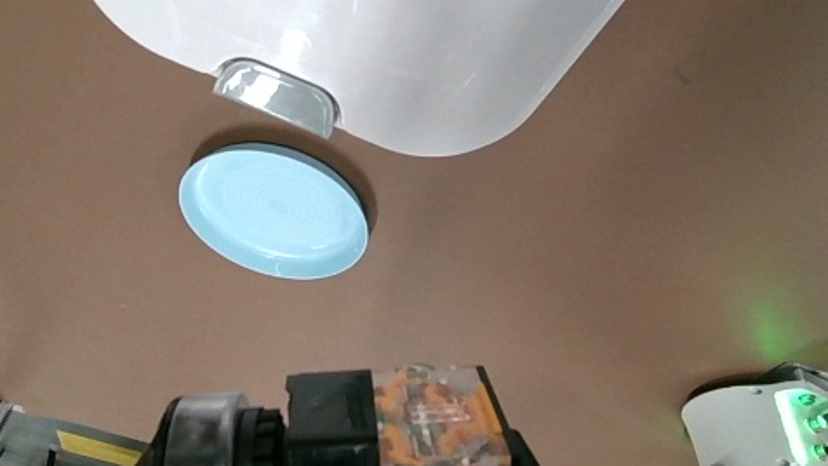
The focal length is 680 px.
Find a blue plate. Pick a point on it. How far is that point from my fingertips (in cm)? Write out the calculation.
Where the fingertips would meet: at (340, 452), depth ≈ 16.4 cm
Blue plate: at (267, 206), depth ≈ 65.4 cm
Forward = object depth − fingertip depth = 65.4 − 16.4 = 49.0 cm
Right of the fingertips ≈ -10.3 cm
Down from the fingertips ≈ -6.2 cm
Total distance = √(forward² + right² + down²) = √(49.0² + (-10.3)² + (-6.2)²) = 50.5 cm
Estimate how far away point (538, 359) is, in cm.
79.3
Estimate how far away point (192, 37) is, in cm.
33.0
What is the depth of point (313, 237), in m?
0.68
